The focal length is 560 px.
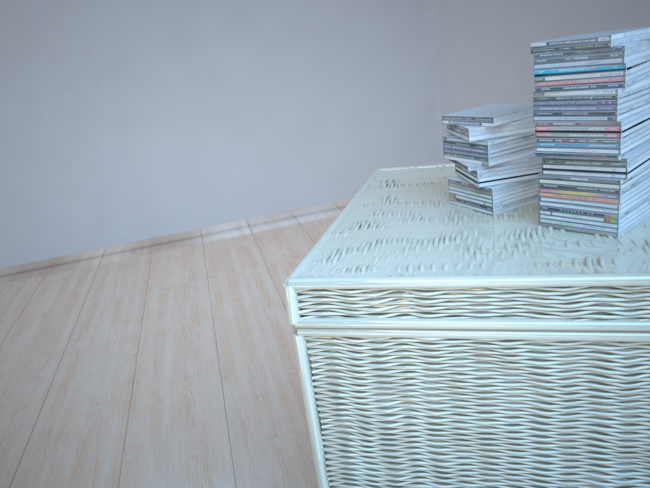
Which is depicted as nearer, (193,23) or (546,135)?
(546,135)

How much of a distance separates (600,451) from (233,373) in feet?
3.37

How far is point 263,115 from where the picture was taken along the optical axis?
112 inches

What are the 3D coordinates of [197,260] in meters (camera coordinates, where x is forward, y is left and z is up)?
(2.58, 0.59, -0.08)

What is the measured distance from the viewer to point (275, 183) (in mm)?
2960

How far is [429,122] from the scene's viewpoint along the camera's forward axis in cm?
307

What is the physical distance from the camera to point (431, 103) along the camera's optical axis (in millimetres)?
3039

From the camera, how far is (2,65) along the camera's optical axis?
251cm

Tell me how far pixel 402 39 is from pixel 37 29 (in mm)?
1723

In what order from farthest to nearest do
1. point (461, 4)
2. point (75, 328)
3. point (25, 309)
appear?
point (461, 4) > point (25, 309) > point (75, 328)

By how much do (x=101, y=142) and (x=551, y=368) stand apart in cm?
245

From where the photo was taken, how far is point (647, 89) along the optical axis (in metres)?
0.84

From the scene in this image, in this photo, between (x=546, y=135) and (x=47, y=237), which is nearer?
(x=546, y=135)

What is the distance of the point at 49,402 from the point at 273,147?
169cm

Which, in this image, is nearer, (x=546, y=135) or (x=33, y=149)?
(x=546, y=135)

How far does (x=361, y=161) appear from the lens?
3.04 metres

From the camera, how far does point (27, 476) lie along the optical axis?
1305 mm

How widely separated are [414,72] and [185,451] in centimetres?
230

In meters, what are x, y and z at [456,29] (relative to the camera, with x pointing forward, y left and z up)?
(2.70, -0.63, 1.03)

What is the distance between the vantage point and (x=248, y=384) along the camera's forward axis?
1546 millimetres

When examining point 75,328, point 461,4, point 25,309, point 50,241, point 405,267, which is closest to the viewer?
point 405,267

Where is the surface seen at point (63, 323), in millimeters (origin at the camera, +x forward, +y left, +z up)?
(2113, 980, -299)

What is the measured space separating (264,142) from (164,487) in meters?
1.97
